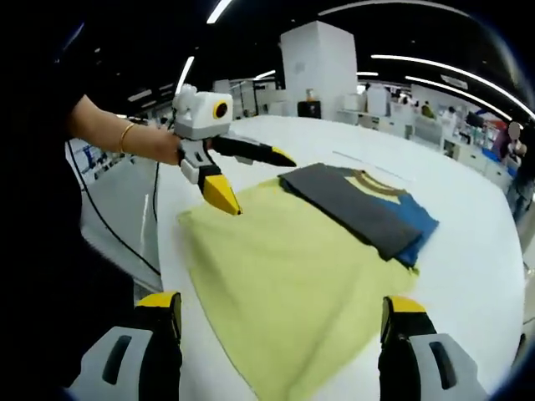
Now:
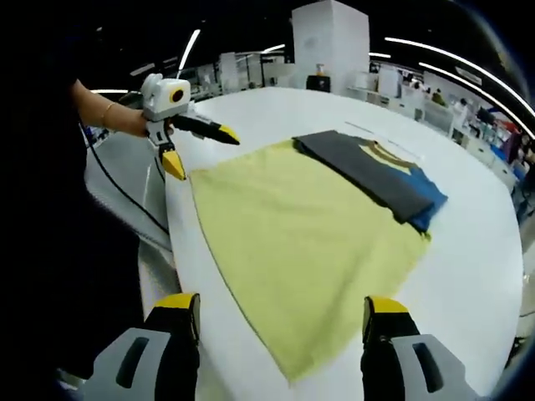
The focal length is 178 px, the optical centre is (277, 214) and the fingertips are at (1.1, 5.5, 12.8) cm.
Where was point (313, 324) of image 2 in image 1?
[294, 367]
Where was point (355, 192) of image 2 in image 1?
[340, 231]
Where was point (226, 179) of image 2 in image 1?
[212, 222]
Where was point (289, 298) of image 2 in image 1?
[271, 344]
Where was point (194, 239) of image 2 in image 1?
[182, 282]
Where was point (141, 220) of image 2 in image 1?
[135, 265]
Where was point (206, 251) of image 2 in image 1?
[194, 298]
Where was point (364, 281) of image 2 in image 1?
[345, 326]
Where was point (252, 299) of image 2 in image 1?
[237, 345]
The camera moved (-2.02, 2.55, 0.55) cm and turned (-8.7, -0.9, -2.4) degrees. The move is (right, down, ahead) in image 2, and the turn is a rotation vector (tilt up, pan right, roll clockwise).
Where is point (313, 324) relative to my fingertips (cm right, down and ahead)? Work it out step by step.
In image 1: (294, 367)
Lens distortion: too large to triangulate
Depth ~ 13.2 cm
Right of the camera ~ 3.1 cm
Down from the camera ~ 9.6 cm
From the fingertips = (right, down, depth) - fingertips = (3.1, 9.6, 13.2) - (1.1, 5.5, 12.8) = (2.0, 4.1, 0.4) cm
Would the fingertips close on that exact spot? no
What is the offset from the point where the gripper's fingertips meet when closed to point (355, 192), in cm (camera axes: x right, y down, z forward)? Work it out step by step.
In image 1: (340, 231)
Lens distortion: too large to triangulate
Depth ~ 25.0 cm
Right of the camera ~ 11.8 cm
Down from the camera ~ -3.4 cm
From the fingertips = (right, down, depth) - fingertips = (11.8, -3.4, 25.0) - (1.1, 5.5, 12.8) = (10.7, -8.9, 12.2) cm
Would the fingertips close on that exact spot? no
